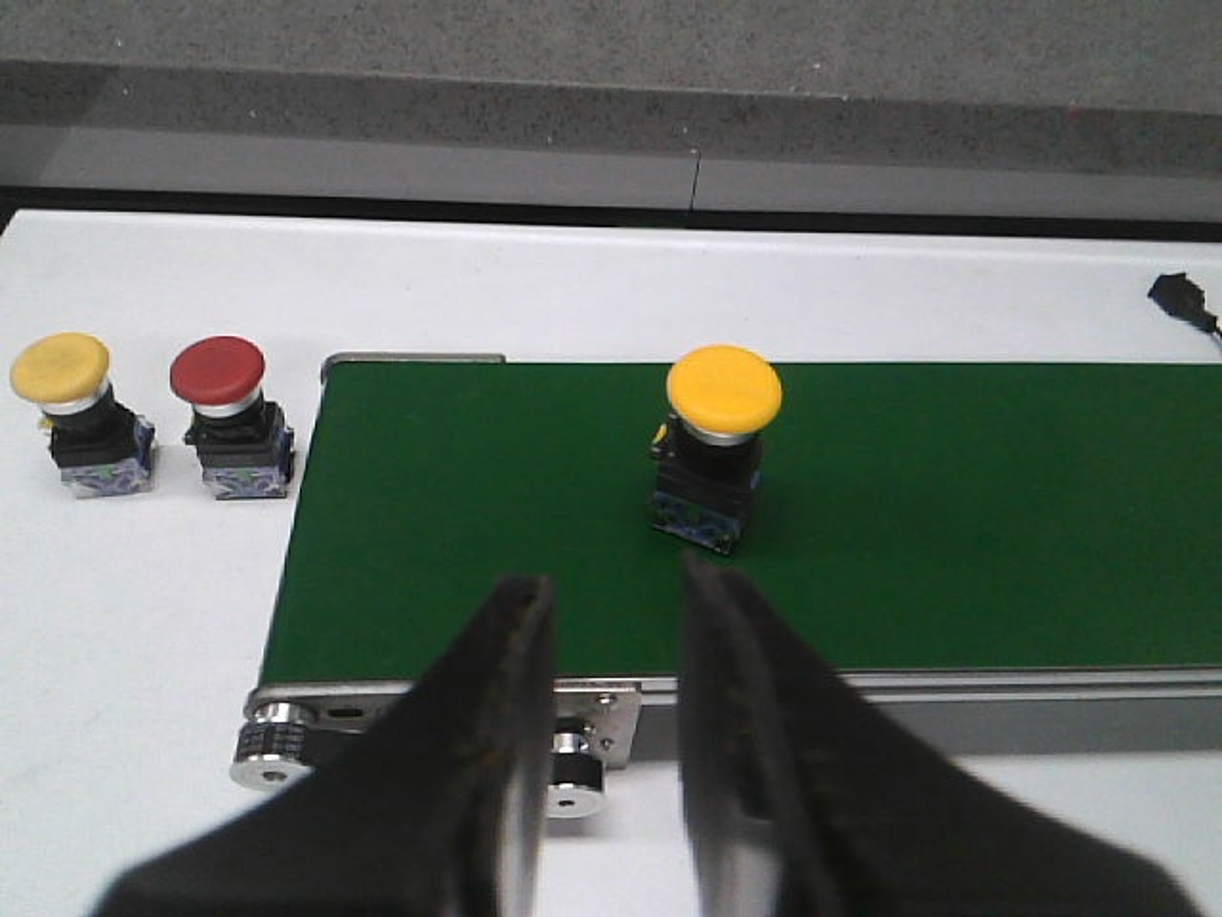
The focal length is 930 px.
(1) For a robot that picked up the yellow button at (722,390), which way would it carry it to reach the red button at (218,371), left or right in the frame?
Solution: Left
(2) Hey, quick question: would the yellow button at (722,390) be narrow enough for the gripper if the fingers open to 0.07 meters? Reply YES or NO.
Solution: YES
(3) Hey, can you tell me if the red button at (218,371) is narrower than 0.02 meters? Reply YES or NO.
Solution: NO
